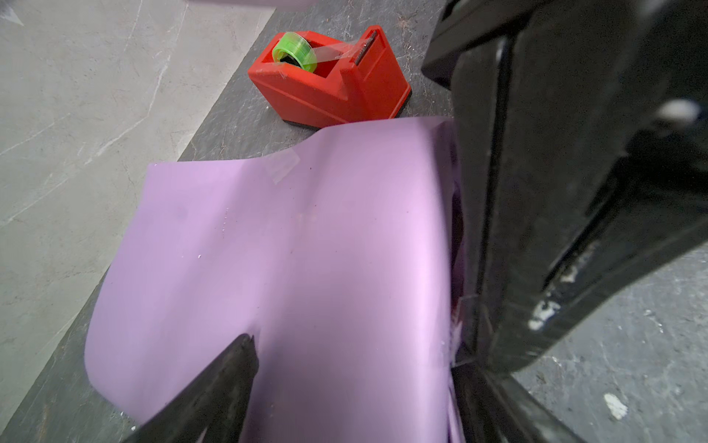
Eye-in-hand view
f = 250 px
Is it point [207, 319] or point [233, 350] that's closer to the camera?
point [233, 350]
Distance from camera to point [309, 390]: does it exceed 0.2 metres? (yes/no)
no
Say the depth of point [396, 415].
0.067 metres
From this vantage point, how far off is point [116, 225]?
0.370 metres
